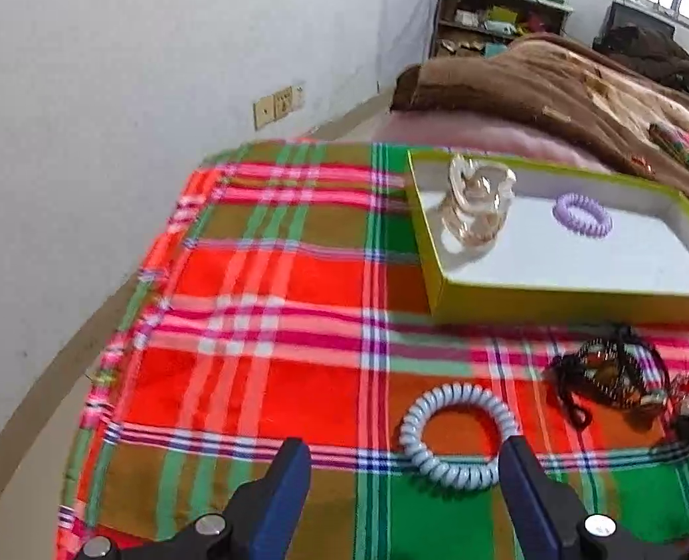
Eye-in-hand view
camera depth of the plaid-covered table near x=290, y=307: 21.9 cm
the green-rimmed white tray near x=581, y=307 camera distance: 20.2 cm
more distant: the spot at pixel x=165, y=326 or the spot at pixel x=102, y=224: the spot at pixel x=102, y=224
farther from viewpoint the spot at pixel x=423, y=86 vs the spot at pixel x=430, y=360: the spot at pixel x=423, y=86
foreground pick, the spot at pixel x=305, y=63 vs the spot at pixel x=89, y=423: the spot at pixel x=89, y=423
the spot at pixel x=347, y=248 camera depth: 26.0 cm
